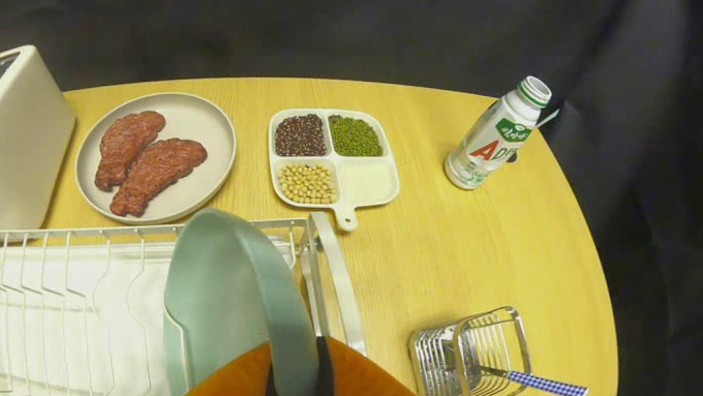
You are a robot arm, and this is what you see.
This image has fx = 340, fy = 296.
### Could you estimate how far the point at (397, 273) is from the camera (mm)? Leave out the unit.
356

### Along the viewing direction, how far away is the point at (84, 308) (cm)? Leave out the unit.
22.8

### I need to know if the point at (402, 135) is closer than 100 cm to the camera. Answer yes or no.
yes

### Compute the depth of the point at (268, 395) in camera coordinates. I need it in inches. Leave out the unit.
3.4

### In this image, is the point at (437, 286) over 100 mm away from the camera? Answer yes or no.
yes

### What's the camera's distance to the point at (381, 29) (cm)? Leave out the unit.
54.2

